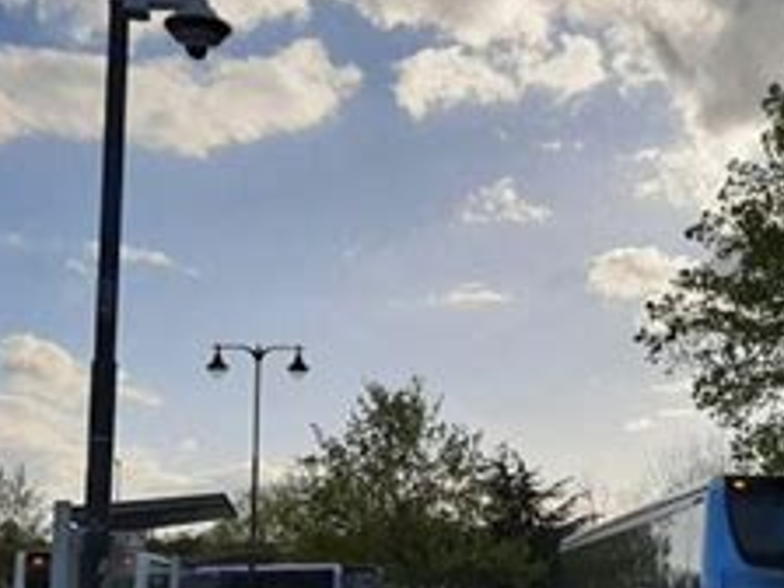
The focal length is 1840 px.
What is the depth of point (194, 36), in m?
11.156
